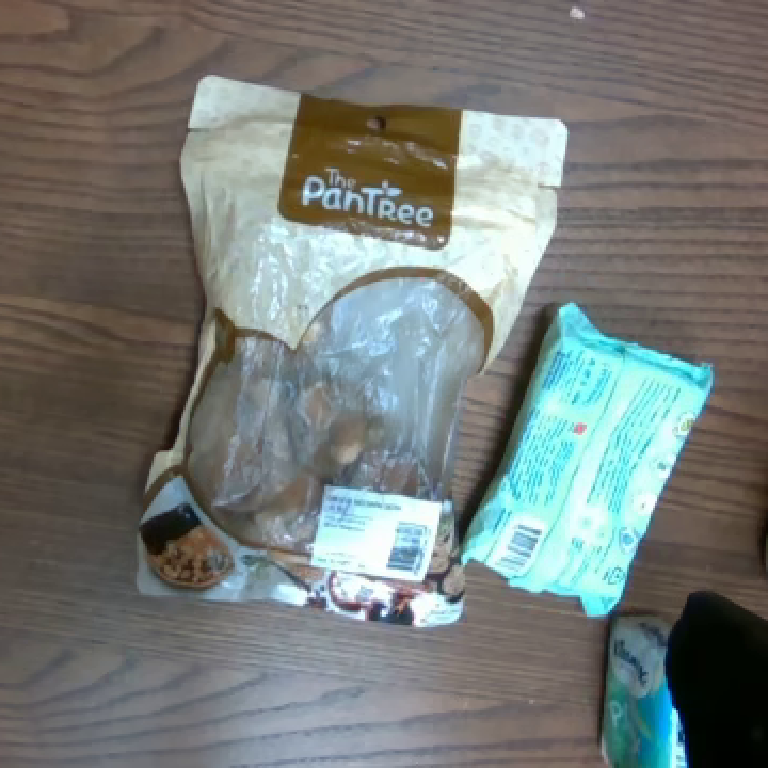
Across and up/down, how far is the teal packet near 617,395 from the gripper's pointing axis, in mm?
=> 134mm right and 60mm down
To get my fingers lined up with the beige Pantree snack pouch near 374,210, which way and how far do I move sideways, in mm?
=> 30mm right
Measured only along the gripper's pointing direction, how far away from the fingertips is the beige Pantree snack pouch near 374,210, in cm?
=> 21.2cm
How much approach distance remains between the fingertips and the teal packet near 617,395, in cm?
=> 19.0cm
